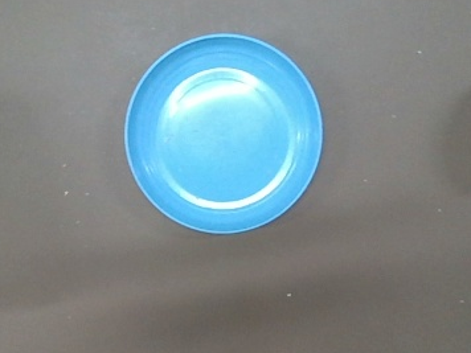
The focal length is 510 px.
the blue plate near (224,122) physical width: 0.199 meters.
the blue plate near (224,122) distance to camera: 0.532 meters.
